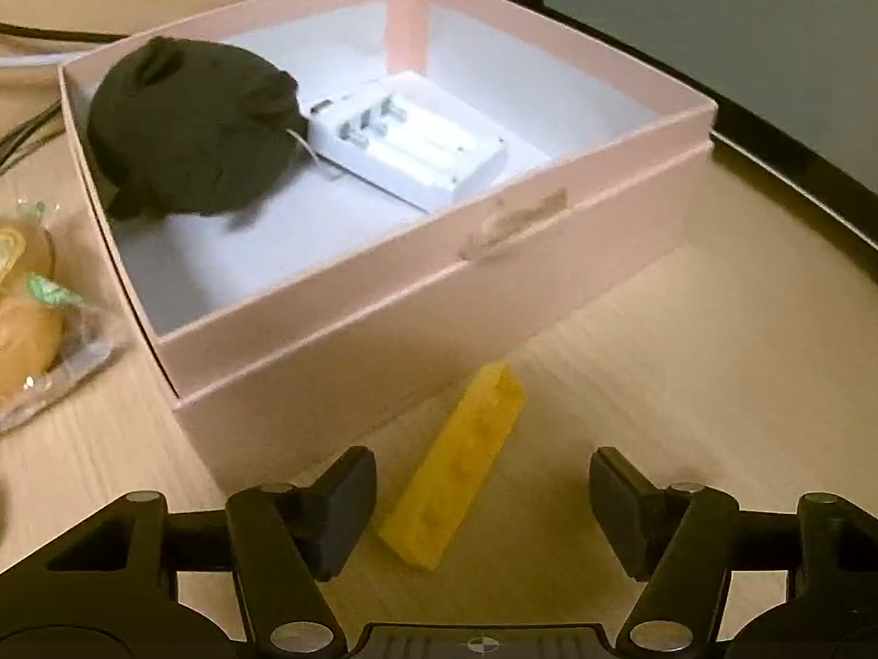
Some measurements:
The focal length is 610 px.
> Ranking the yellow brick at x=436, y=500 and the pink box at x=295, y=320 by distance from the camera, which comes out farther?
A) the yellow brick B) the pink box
A
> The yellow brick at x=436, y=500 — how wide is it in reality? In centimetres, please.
1.7 cm.
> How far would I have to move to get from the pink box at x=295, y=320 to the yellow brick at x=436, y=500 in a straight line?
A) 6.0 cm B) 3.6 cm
A
